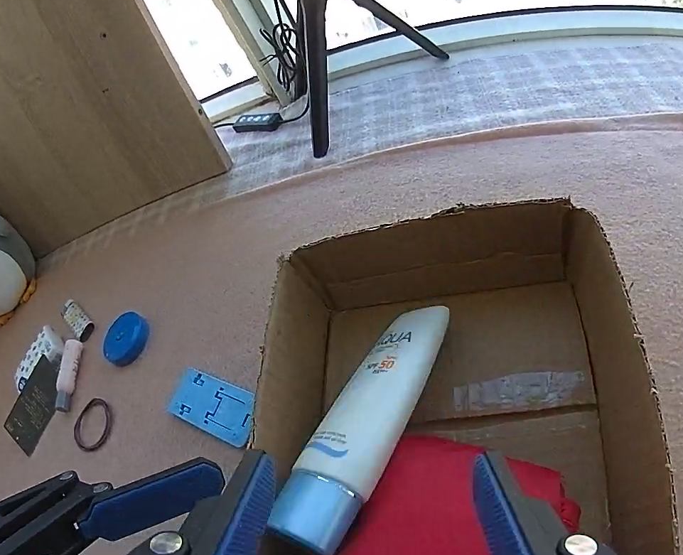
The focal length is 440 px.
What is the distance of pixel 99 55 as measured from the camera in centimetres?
36.1

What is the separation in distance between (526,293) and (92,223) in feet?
1.750

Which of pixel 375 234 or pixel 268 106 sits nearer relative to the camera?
pixel 375 234

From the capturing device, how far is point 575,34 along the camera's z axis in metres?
0.400

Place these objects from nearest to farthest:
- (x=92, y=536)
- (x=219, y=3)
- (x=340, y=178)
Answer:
(x=92, y=536), (x=340, y=178), (x=219, y=3)

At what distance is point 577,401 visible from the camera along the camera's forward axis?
19.3 centimetres

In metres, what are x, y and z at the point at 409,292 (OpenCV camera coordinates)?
(0.040, 0.009, 0.260)

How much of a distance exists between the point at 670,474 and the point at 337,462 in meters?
0.140

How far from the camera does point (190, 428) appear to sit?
28.2cm

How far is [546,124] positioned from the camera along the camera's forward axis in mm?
325

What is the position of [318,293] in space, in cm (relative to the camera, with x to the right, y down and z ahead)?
(-1.4, 1.0, 26.8)

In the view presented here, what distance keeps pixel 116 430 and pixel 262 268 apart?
179 mm

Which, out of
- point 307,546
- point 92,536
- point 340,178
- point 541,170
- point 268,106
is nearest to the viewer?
point 92,536

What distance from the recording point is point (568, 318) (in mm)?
220

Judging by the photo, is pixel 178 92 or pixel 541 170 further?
pixel 178 92

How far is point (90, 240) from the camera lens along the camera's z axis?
1.705ft

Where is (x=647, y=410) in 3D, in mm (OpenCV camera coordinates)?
(118, 47, 134)

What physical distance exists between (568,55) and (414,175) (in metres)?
0.248

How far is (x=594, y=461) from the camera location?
174 mm

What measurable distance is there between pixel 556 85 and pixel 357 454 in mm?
375

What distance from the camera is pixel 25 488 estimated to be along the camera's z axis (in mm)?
320

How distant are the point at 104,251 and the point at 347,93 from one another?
33.6 centimetres

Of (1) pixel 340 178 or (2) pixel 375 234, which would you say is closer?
(2) pixel 375 234
